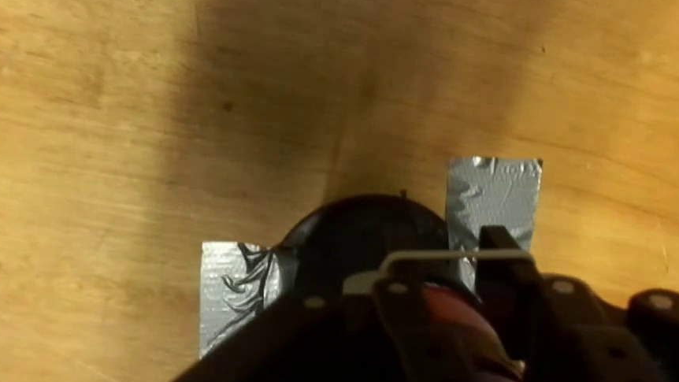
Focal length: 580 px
Which is closer to the camera if you compare the surface at 564,309 and the surface at 594,250?
surface at 564,309

What depth does the camera see the surface at 255,303 at in cm?
28.4

How far away does the surface at 564,7 sit from the point where this was shot in cm?
26.6

Camera-to-surface at 465,14 range in cm?
26.1

Straight-line distance, the surface at 564,7 to the surface at 389,37 in cm?
8.4

Not the pixel distance, the real one: how far is the surface at 255,303 from the surface at 465,14 in cm?
16.9

How far from the camera would you say the surface at 389,37 is in cm?
25.9

